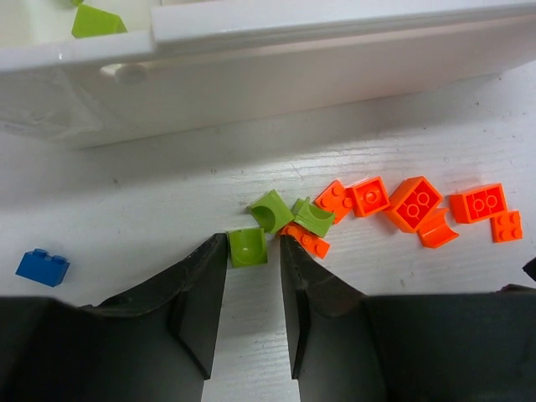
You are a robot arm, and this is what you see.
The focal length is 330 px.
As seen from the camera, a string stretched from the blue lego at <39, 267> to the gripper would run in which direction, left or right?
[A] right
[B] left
[A] right
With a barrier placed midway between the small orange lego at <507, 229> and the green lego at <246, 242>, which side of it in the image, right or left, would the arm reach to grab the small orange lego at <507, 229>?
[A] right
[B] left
[A] right
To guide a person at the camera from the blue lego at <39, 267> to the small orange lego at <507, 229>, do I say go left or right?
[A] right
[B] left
[A] right
